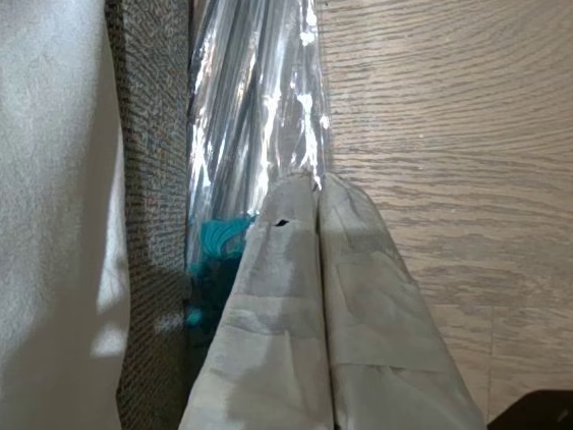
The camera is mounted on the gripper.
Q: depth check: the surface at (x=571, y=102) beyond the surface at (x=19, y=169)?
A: yes
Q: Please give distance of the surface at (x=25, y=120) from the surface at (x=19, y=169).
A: Estimated: 0.6 inches.
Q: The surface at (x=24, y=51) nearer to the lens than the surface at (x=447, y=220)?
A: yes
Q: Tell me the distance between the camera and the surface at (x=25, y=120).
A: Looks like 5.9 inches.
